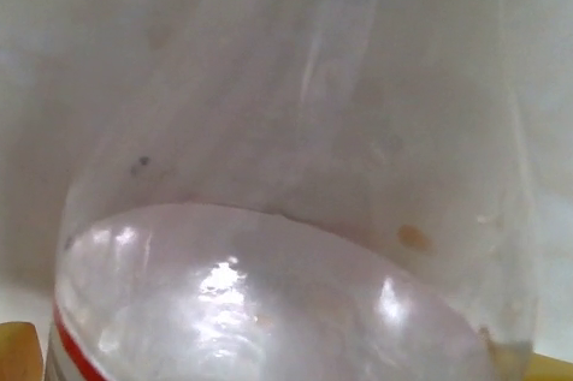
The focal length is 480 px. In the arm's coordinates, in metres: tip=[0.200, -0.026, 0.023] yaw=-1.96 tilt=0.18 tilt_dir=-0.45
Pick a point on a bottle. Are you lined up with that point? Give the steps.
Bottle: pixel (356, 78)
Going straight down, the gripper lands at: (222, 306)
Error right in the image ≈ 0.026 m
Error up in the image ≈ 0.051 m
Image right, in the arm's axes = (cos(yaw), sin(yaw)) = (cos(-1.96), sin(-1.96)) = (-0.379, -0.925)
Image up, in the arm's axes = (-sin(yaw), cos(yaw)) = (0.925, -0.379)
Move = error right * image right + error up * image up = 0.026 * (-0.379, -0.925) + 0.051 * (0.925, -0.379) = (0.037, -0.043) m
New position = tip + move = (0.200, -0.026) + (0.037, -0.043) = (0.237, -0.069) m
Length of the move = sqrt(0.037^2 + (-0.043)^2) = 0.057 m
Lined up (within 0.02 m)? 0.057 >= 0.02, so no
